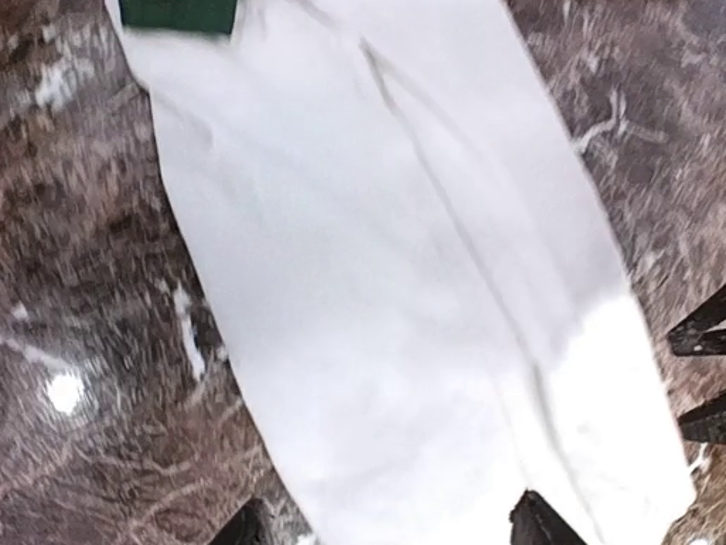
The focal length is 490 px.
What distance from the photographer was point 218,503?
0.192 metres

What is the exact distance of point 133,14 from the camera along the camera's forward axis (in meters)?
0.200

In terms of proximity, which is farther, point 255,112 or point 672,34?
point 672,34

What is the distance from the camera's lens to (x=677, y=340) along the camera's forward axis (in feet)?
0.585

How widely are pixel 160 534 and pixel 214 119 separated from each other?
0.192 m

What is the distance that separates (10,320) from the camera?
0.180m

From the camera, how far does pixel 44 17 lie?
0.652 feet

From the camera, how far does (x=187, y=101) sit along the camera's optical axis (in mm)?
212

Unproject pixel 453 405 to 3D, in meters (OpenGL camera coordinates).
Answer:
(0.042, -0.062, -0.218)

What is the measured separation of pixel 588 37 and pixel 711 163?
5.44 inches

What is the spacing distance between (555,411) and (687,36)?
342 mm

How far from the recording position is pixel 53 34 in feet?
0.654

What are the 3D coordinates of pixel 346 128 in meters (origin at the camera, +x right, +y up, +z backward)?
(-0.009, 0.070, -0.229)

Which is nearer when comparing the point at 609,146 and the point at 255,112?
the point at 255,112

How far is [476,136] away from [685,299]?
18.0cm

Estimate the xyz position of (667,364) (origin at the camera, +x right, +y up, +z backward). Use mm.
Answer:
(191, -59, -261)

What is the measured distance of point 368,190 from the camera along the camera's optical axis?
22.8cm

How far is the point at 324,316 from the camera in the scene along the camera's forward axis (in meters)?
0.210

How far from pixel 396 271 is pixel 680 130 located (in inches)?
9.89

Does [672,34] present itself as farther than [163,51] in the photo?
Yes

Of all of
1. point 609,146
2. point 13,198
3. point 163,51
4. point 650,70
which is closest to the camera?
point 13,198

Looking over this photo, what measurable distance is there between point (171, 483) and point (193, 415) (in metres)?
0.033

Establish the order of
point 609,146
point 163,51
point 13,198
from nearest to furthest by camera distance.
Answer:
point 13,198 < point 163,51 < point 609,146
